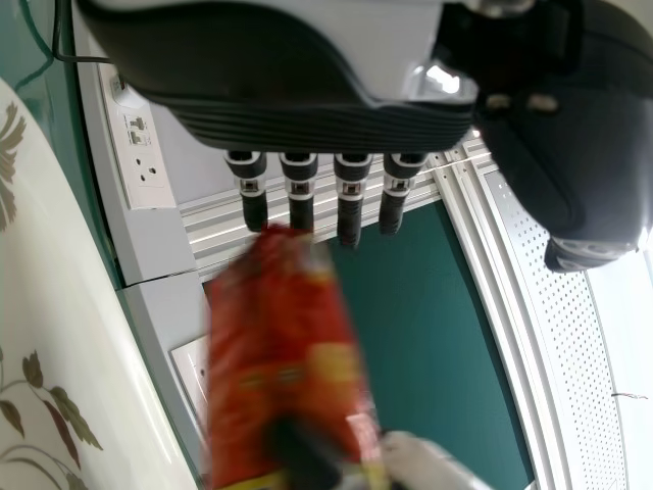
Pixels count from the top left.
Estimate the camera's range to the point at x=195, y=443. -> The point at x=195, y=443 sits 0.345 metres from the camera.
